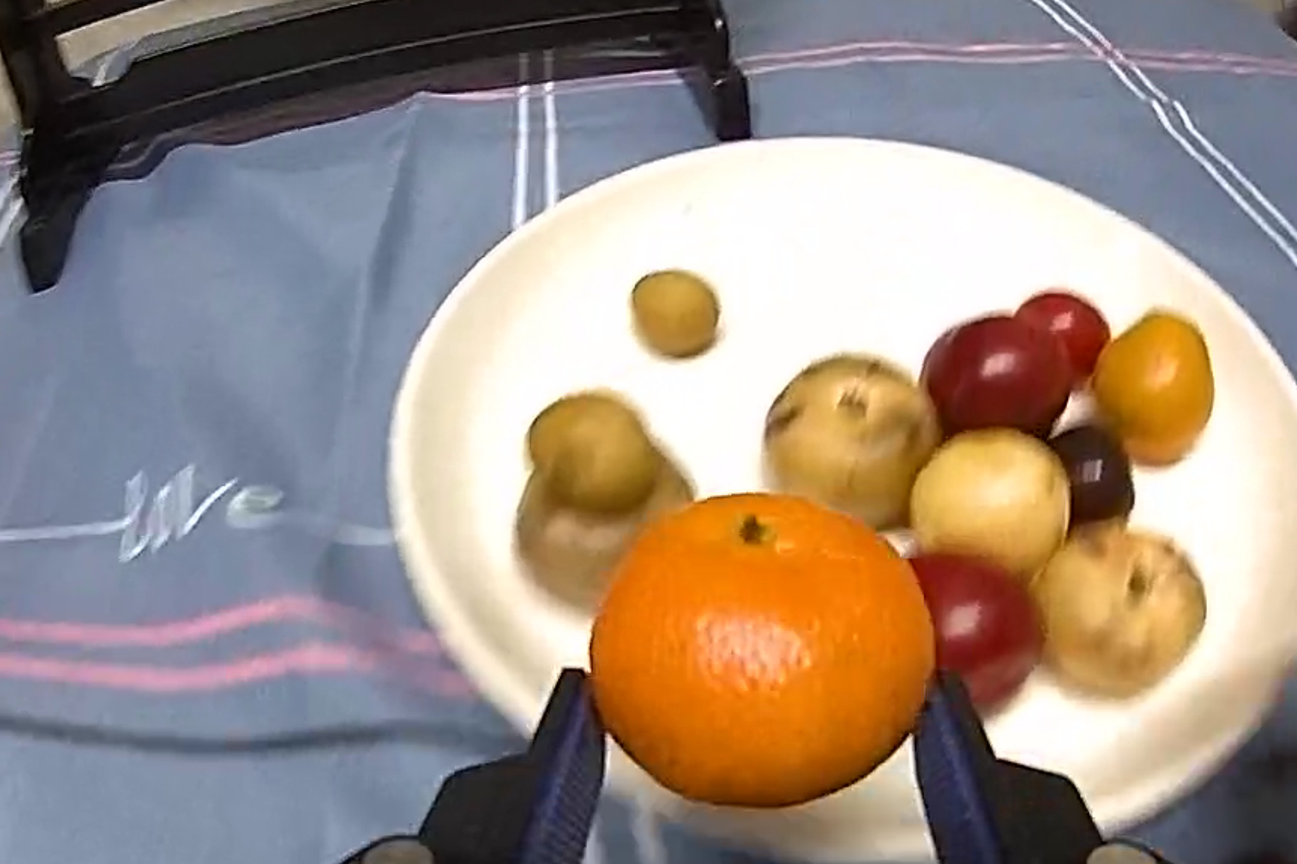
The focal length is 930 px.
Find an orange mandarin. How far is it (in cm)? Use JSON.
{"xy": [765, 652], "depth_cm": 10.2}
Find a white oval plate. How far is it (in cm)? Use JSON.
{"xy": [832, 208], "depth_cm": 32.5}
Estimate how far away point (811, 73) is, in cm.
43.8
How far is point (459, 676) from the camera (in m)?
0.208
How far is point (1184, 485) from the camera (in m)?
0.254
